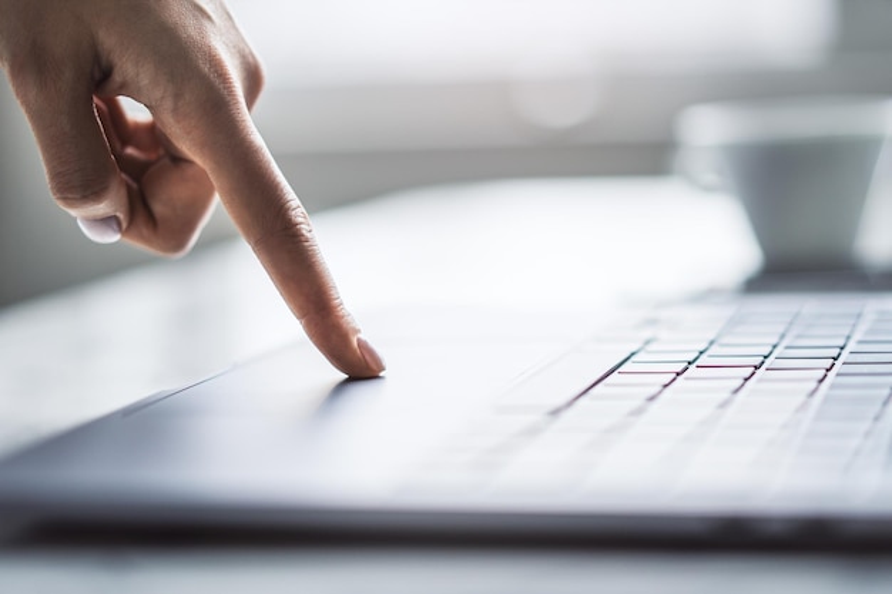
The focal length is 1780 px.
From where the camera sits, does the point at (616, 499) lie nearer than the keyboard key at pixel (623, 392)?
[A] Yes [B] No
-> A
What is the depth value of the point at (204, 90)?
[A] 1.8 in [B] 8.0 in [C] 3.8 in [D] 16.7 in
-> D
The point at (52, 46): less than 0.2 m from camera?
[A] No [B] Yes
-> A
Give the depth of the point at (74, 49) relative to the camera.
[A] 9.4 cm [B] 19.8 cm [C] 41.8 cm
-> C
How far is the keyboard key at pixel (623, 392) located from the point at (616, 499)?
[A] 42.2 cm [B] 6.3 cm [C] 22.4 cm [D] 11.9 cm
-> B
